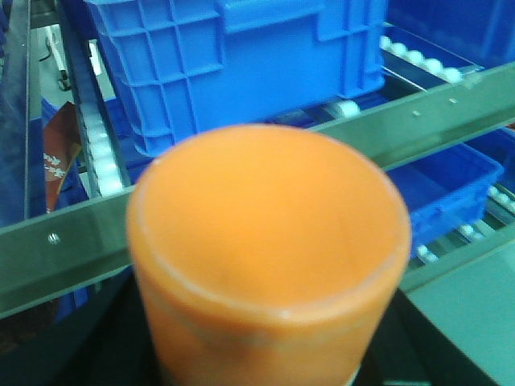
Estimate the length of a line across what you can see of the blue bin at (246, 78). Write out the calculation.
Real size ≈ 30.9 cm
Edges: (113, 78), (383, 78)
Size in pixels = 383 - 113 = 270 px
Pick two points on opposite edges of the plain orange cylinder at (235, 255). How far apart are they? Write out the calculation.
Real size ≈ 5.0 cm
Edges: (131, 255), (408, 255)
Size in pixels = 408 - 131 = 277 px
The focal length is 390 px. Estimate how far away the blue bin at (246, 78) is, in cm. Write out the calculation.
Depth = focal length · real size / size in pixels = 390 · 30.9 / 270 = 44.6 cm
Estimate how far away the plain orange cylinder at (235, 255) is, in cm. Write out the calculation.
Depth = focal length · real size / size in pixels = 390 · 5.0 / 277 = 7.0 cm
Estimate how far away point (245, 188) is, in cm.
7.9
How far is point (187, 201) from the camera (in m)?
0.08
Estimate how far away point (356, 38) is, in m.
0.47
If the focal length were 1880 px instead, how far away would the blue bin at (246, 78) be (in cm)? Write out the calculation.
Depth = focal length · real size / size in pixels = 1880 · 30.9 / 270 = 215.2 cm
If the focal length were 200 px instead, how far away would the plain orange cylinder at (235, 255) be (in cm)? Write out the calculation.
Depth = focal length · real size / size in pixels = 200 · 5.0 / 277 = 3.6 cm
